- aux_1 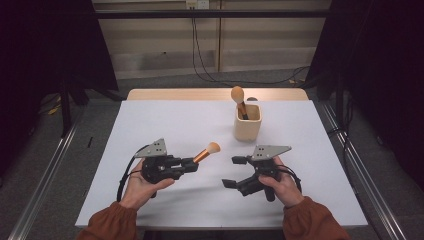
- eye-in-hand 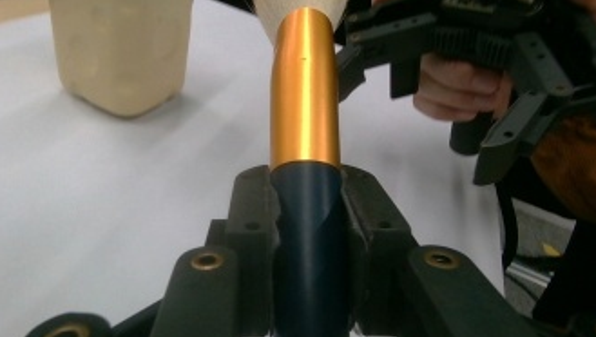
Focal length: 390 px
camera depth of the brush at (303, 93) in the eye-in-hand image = 90 millimetres.
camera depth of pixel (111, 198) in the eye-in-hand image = 236 millimetres.
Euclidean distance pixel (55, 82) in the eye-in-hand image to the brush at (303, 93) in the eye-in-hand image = 309 millimetres.
